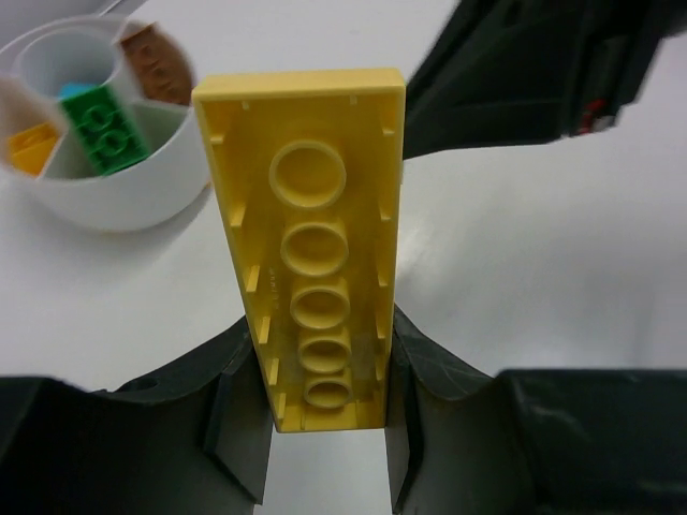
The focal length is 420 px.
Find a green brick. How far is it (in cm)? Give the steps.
Location: (113, 144)
Edge pixels: (80, 141), (126, 118)
Span in pixels = sqrt((126 - 80)^2 + (141 - 118)^2) = 51 px
Real span: about 3.1 cm
Distance = focal length * real span / span in pixels = 420 * 3.1 / 51 = 25.5 cm
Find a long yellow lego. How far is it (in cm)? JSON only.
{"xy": [304, 145], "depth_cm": 7.8}
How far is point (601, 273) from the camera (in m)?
0.364
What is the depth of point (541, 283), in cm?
35.6
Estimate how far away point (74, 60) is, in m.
0.285
